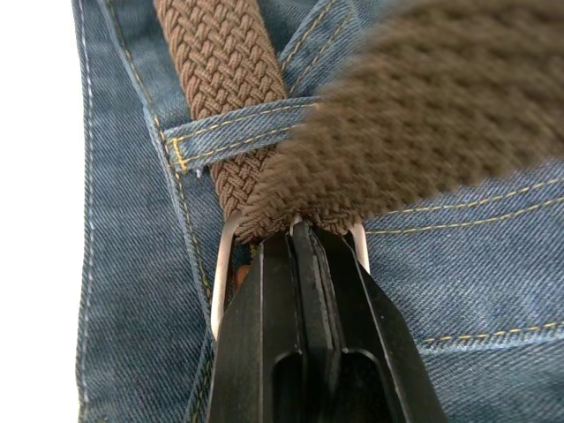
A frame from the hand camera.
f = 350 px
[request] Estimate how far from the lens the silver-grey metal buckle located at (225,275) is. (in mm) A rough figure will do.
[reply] About 87 millimeters.
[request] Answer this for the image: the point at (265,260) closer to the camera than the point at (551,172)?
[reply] Yes.
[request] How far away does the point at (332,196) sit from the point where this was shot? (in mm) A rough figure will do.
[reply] Its depth is about 79 millimeters.
